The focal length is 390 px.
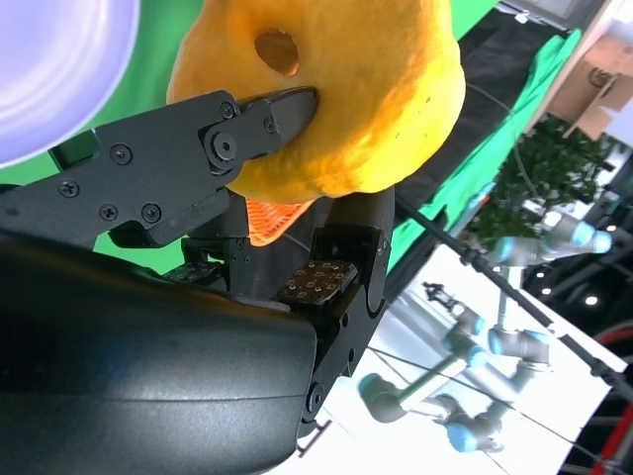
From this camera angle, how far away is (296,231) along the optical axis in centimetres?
94.0

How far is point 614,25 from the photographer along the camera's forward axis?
79.35 inches

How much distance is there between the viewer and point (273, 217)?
0.438m

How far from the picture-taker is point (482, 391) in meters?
1.577

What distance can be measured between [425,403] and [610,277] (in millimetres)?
4879

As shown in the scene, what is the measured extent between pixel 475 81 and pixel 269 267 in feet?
2.603

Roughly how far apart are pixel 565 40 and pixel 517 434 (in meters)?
1.589

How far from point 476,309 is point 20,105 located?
2.035 metres

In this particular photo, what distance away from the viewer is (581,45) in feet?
5.802

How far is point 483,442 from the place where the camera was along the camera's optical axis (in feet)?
4.764

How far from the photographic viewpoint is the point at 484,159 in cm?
120.4

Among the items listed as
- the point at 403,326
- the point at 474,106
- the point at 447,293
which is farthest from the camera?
the point at 403,326

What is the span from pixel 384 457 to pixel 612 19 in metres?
2.432

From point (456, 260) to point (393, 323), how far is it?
1.763ft

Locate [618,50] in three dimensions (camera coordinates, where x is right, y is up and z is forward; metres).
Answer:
(1.540, 0.961, 1.970)

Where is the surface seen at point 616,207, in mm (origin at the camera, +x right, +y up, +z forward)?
(4715, 466, 6062)

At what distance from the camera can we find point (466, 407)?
1.627 m

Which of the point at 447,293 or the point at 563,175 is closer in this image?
the point at 447,293

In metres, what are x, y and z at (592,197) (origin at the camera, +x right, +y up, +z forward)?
(3.112, 0.448, 4.354)

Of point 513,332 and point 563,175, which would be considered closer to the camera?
point 513,332

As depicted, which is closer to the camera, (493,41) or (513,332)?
(493,41)

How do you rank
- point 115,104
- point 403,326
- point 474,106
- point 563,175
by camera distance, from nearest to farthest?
point 115,104 → point 474,106 → point 403,326 → point 563,175

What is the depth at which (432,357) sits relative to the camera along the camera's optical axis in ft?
5.782
